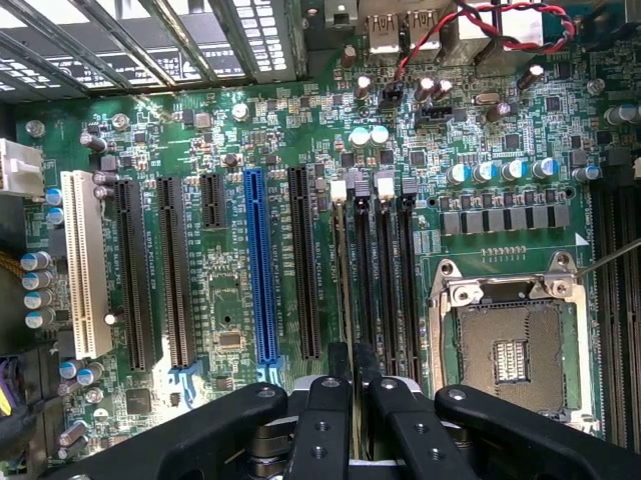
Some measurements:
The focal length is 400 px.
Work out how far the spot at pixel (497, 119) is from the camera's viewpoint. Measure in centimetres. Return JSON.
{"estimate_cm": 18.6}

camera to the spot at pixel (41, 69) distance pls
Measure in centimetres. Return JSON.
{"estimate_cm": 16.2}

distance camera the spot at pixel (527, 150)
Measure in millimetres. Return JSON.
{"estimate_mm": 190}

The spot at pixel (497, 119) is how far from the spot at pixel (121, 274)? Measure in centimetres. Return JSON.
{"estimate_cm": 19.3}

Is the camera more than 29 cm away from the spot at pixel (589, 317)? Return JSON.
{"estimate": false}

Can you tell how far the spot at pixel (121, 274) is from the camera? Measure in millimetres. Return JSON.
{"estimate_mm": 186}

